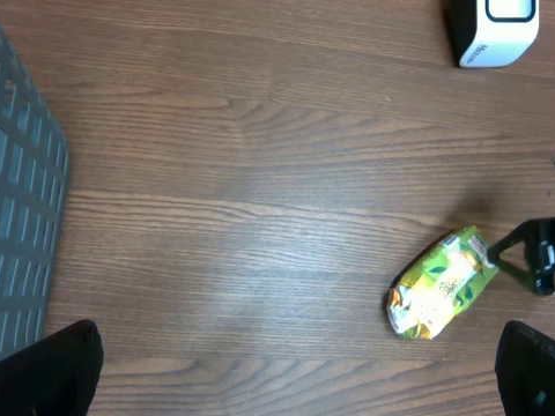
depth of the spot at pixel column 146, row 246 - 15.2 inches
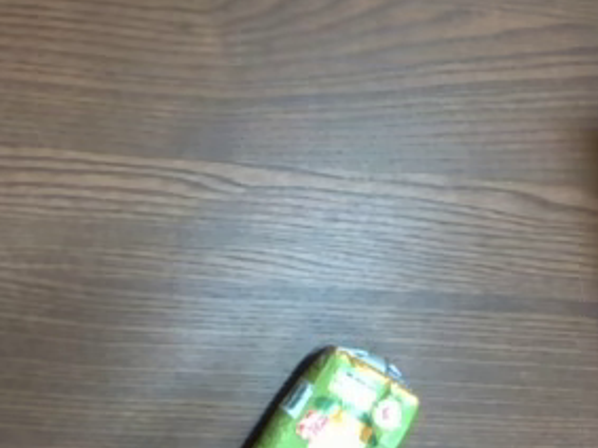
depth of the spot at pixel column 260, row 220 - 16.0 inches
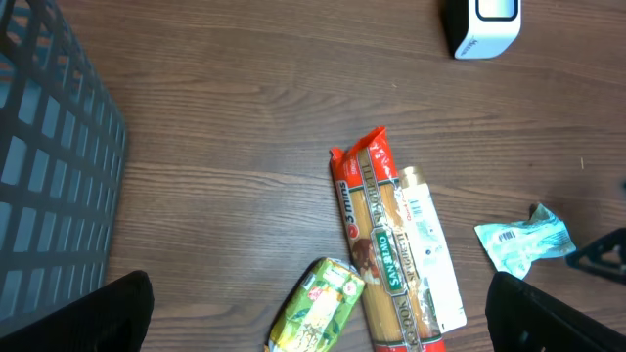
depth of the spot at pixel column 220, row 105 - 16.8 inches
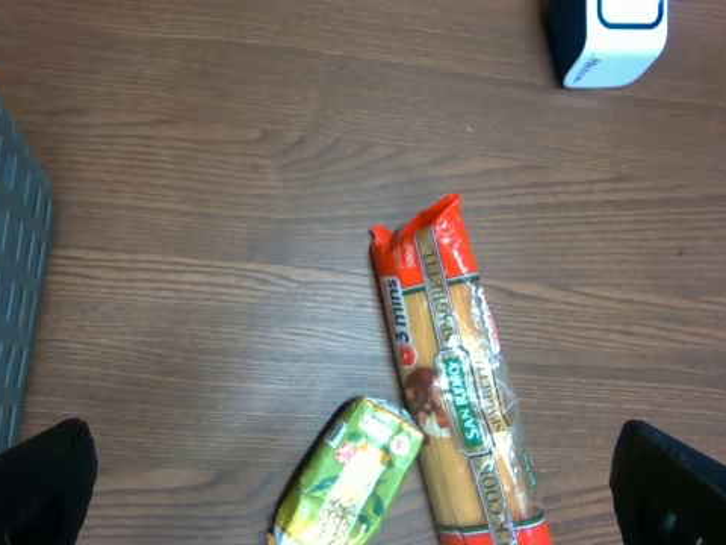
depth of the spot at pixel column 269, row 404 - 15.0 inches
